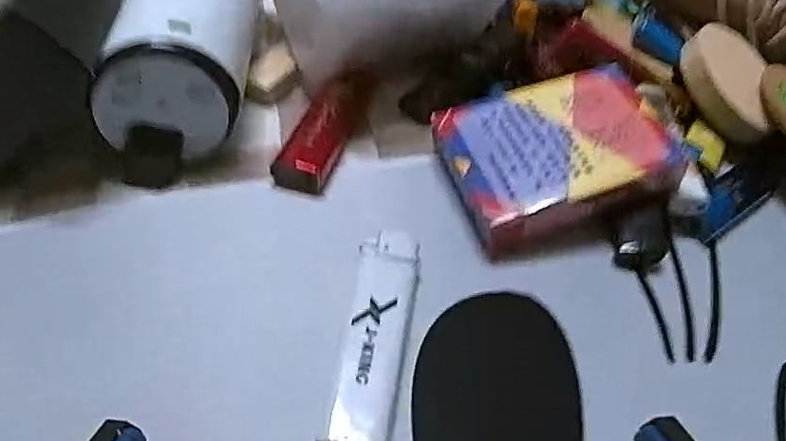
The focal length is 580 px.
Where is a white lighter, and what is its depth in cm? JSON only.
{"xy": [374, 342], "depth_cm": 17.9}
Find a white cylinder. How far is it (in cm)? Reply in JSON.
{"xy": [174, 68], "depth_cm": 19.1}
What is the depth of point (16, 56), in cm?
16.4
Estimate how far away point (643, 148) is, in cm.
20.7
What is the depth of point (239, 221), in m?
0.212
